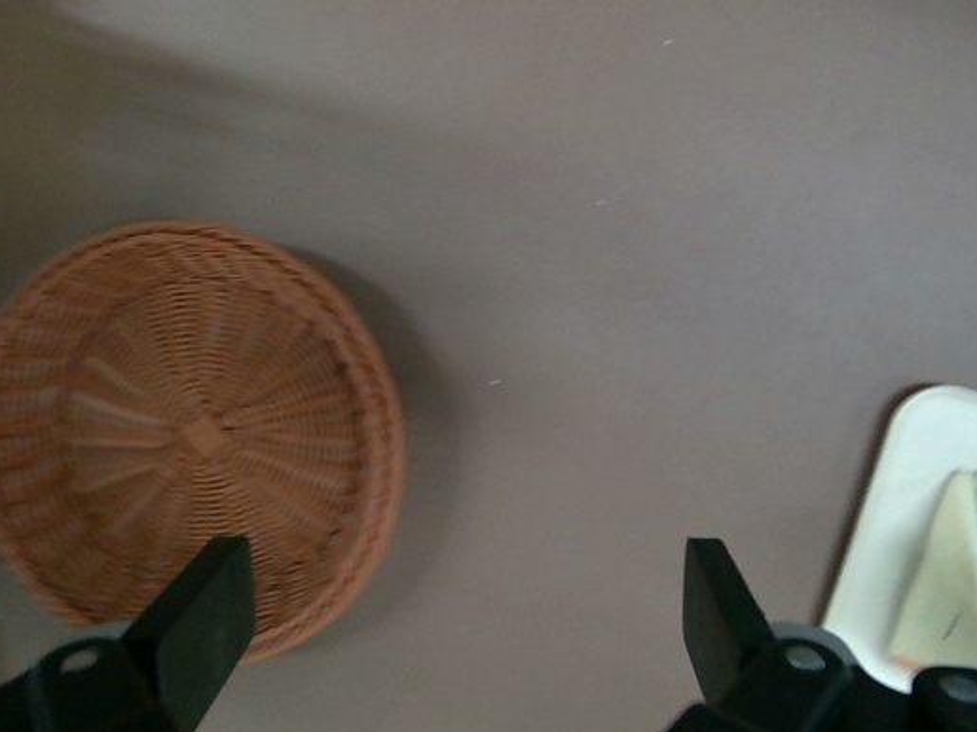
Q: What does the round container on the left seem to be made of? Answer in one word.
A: Wicker
Q: How far must the end effector move forward until its tips are level with the tray at (875, 512)? Report lengths in inches. No need to be exact.
A: ~12 inches.
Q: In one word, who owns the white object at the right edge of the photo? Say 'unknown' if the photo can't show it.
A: Unknown
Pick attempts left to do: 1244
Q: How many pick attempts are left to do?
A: There are 1244 pick attempts left to do.
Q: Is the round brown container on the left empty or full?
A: The round brown container is empty.
